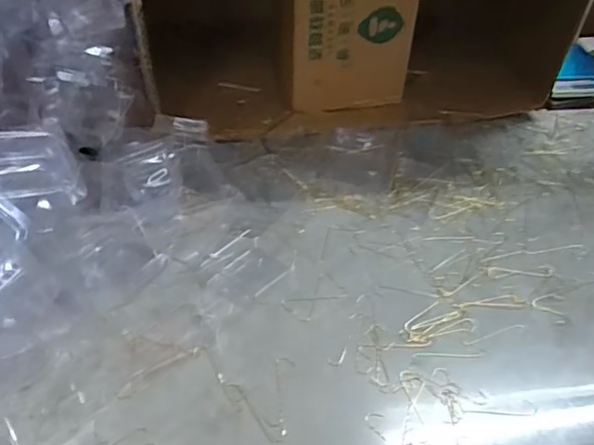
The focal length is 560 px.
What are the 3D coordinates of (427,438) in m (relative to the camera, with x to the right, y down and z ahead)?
(0.100, 0.166, 0.409)

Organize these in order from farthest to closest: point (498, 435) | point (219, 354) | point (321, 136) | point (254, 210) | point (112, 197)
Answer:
point (321, 136)
point (254, 210)
point (112, 197)
point (219, 354)
point (498, 435)

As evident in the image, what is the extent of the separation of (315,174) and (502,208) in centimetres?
21.2

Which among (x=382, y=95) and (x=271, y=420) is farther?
(x=382, y=95)

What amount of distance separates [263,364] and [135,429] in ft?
0.368

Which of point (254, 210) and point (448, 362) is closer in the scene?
point (448, 362)

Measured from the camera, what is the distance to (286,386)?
441mm

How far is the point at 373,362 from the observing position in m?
0.460

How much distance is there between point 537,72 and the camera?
765 millimetres

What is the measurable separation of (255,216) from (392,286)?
0.160m

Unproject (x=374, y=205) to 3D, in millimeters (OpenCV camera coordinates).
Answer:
(84, -14, 622)

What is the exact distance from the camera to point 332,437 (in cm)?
41.0

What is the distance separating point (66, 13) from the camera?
0.631 m

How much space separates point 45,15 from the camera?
620 millimetres

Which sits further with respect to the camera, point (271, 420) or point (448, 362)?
point (448, 362)

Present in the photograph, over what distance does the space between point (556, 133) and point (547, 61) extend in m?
0.089

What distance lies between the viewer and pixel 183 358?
0.456 metres

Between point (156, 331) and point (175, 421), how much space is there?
0.090m

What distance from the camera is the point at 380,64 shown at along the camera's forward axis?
737 millimetres

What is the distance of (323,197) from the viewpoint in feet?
2.064

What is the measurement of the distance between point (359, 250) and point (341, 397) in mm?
175

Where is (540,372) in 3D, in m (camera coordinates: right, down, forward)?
(0.210, 0.130, 0.469)

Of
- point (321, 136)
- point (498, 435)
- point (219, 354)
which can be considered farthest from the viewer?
point (321, 136)
